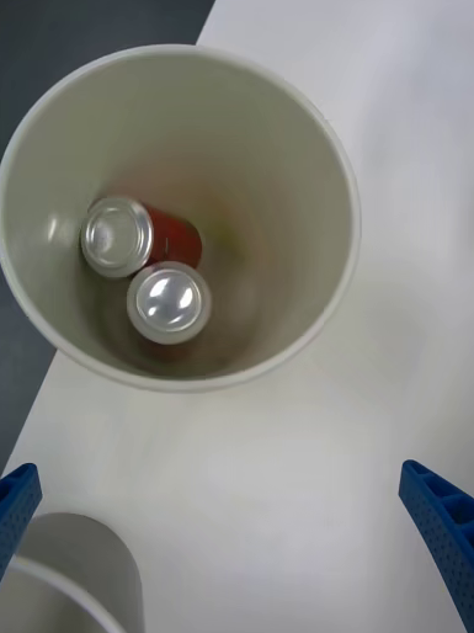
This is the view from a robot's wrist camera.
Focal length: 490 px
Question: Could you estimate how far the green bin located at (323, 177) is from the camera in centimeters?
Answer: Close to 32.1cm.

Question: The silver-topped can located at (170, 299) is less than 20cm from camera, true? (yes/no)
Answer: No.

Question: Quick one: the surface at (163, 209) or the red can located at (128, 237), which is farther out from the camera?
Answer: The surface at (163, 209) is further away.

